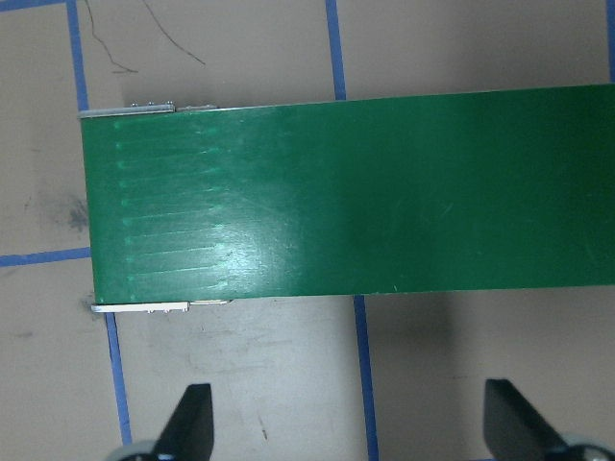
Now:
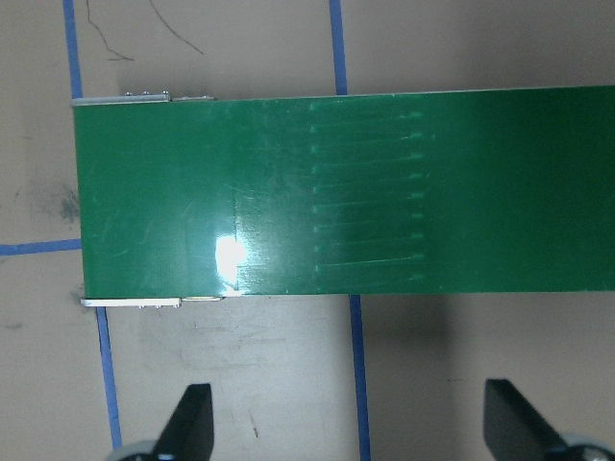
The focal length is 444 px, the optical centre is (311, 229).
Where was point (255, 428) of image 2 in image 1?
[263, 430]
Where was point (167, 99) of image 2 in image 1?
[172, 109]
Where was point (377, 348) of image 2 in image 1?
[382, 347]
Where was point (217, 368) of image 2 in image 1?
[225, 371]
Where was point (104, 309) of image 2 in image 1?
[113, 315]
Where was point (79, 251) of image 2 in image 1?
[88, 259]
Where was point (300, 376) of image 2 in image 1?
[307, 378]
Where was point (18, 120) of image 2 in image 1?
[26, 133]
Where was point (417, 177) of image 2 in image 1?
[416, 178]
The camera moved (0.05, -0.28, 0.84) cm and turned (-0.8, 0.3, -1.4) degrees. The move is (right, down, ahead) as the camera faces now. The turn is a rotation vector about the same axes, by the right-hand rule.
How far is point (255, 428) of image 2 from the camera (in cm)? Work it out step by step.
In image 1: (263, 430)
Lens distortion: small
With the camera's turn undone = (263, 430) rotated by (0.8, -0.3, 1.4) degrees = (256, 421)
Disparity in y = 421 − 428 = -7 px, too small to triangulate
Depth ≈ 42.4 cm
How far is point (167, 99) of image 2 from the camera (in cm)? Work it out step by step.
In image 1: (172, 109)
Lens distortion: small
With the camera's turn undone = (172, 109) rotated by (0.8, -0.3, 1.4) degrees = (172, 99)
Disparity in x = 172 − 167 = 5 px, too small to triangulate
Depth ≈ 33.6 cm
